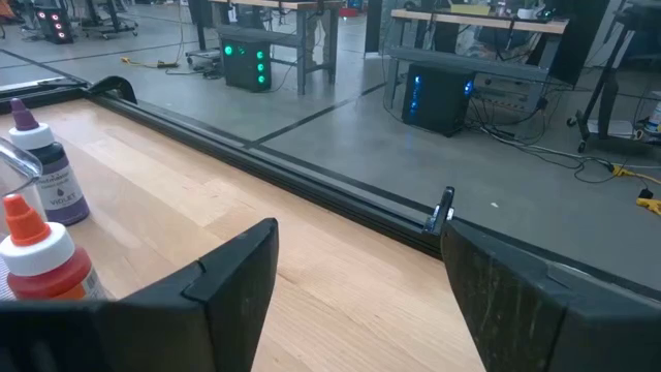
How far the fingers are from the purple bottle @ (63, 199) in inches? Roughly is fine. Digits only.
13
From the wrist camera view, how far is the red bottle @ (49, 264) from the fingertips in inches? Roughly is fine. Digits only.
7
